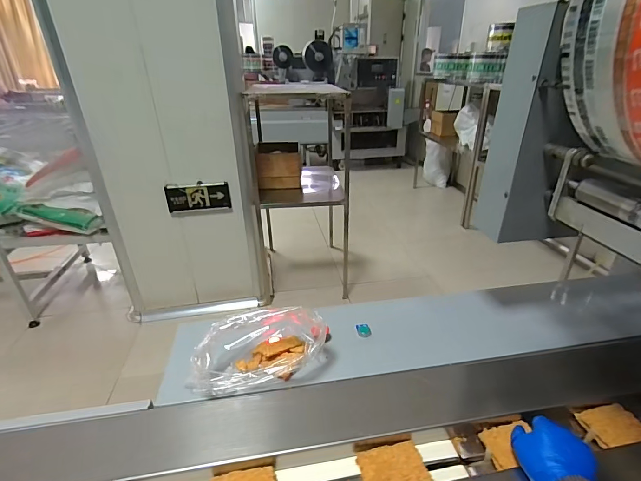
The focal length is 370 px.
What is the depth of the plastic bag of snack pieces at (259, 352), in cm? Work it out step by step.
Edge pixels: (191, 366), (329, 330)
Real size ~ 27.7 cm
Apparent size = sqrt((329 - 191)**2 + (366 - 330)**2) = 143 px
Distance = focal length * real size / apparent size = 370 * 27.7 / 143 = 71.7 cm
